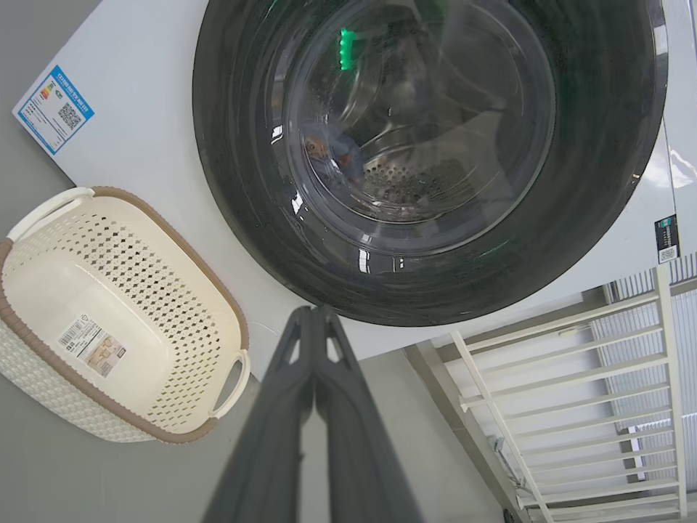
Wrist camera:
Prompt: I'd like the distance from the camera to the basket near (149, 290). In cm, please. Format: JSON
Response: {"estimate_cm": 51.9}

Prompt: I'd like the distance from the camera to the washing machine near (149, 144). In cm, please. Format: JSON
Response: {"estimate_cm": 44.8}

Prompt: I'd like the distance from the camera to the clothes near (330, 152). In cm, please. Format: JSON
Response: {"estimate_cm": 45.0}

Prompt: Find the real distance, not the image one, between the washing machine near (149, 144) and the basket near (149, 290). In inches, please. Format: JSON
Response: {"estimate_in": 8.2}

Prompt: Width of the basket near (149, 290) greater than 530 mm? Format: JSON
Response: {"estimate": false}

